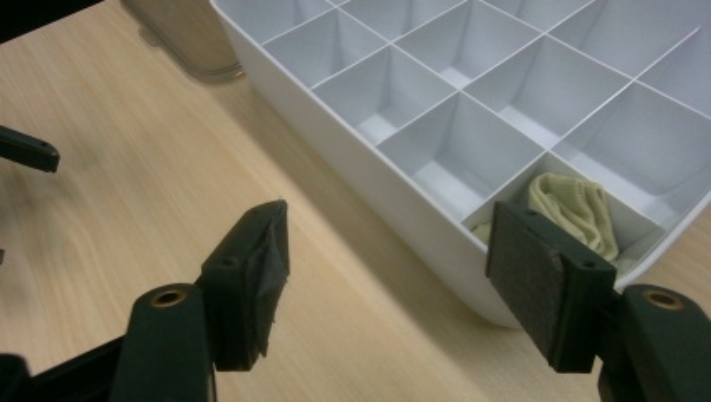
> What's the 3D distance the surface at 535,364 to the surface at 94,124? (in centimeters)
37 centimeters.
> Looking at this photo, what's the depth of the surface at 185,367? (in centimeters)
5 centimeters.
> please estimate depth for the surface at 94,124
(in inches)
12 inches.
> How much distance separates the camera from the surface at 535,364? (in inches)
7 inches.
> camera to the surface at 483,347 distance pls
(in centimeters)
19 centimeters.
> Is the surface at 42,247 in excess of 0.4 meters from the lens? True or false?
False.
